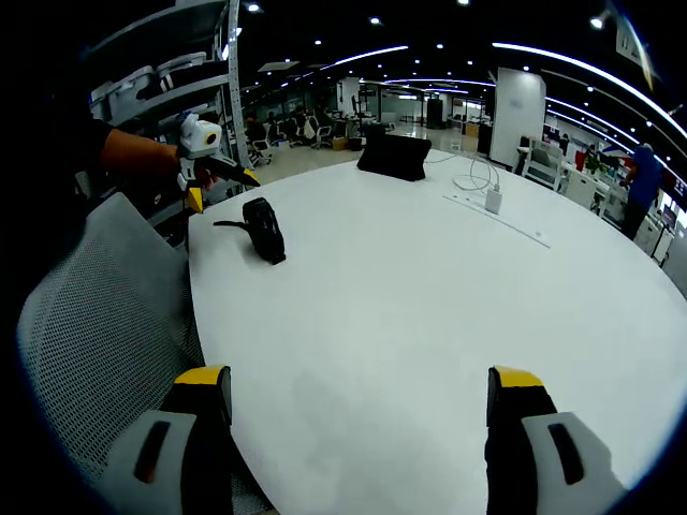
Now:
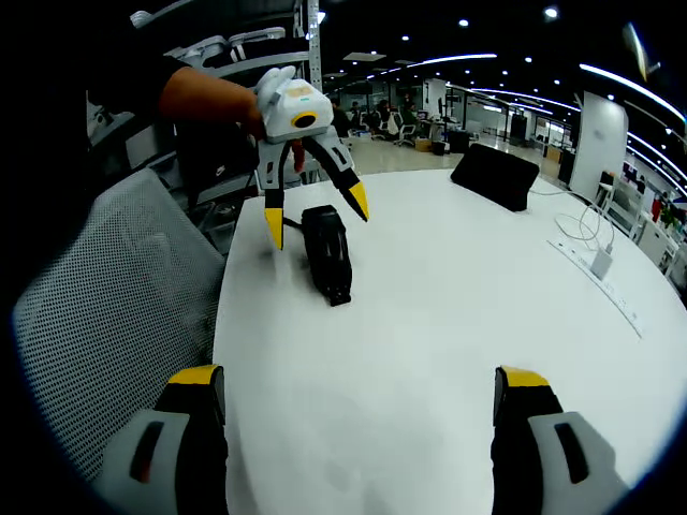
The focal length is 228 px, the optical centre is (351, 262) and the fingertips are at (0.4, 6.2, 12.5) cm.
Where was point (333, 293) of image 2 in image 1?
[273, 256]
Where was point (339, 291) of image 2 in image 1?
[277, 254]
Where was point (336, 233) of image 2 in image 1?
[268, 213]
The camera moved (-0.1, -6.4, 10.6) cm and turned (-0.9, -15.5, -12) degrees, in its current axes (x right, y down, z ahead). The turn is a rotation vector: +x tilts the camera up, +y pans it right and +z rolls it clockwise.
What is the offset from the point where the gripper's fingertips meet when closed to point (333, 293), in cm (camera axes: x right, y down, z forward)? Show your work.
Match in image 1: (273, 256)
Lens distortion: small
Without the rotation = (273, 256) rotated by (0.9, 15.5, 12) degrees = (340, 244)
Parallax in y = 244 - 293 = -49 px
Pixels from centre = 244 - 262 = -18 px
Depth = (focal length * move down - pixels from centre * move ahead) / parallax = (228 * (-6.4) - (-18) * 10.6) / (-49) = (-1459.2 - (-190.8)) / (-49) = -1268.4 / (-49) = 25.9 cm
Right of the camera = (x - centre x) * depth / focal length = (333 - 351) * 25.9 / 228 = -2.0 cm
Down from the camera = (y - centre y) * depth / focal length = (293 - 262) * 25.9 / 228 = 3.5 cm
Offset = (right, down, depth) - fingertips = (-2.0, 3.5, 25.9) - (0.4, 6.2, 12.5) = (-2.4, -2.7, 13.4) cm
If I closed now, would that point be between the fingertips? no
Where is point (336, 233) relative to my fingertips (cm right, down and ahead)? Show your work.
Match in image 1: (268, 213)
Lens distortion: too large to triangulate
Depth ~ 24.1 cm
Right of the camera = (x - centre x) * depth / focal length = (336 - 351) * 24.1 / 228 = -1.6 cm
Down from the camera = (y - centre y) * depth / focal length = (233 - 262) * 24.1 / 228 = -3.1 cm
Offset = (right, down, depth) - fingertips = (-1.6, -3.1, 24.1) - (0.4, 6.2, 12.5) = (-2.0, -9.3, 11.6) cm
If I closed now, would that point be between the fingertips? no
